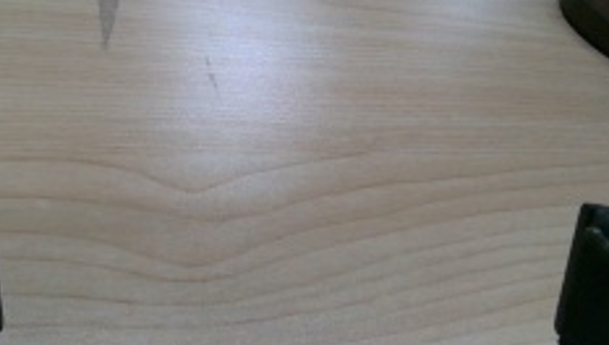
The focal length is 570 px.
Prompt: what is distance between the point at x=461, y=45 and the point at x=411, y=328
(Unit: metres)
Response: 0.148 metres.

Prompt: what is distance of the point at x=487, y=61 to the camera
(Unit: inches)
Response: 9.8 inches.

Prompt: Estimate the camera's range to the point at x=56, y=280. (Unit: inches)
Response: 4.9 inches.

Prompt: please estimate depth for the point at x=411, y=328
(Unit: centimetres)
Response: 14.3 centimetres.

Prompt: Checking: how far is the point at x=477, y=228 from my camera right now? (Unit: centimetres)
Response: 17.4 centimetres.

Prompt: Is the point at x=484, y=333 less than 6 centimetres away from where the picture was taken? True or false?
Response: False.

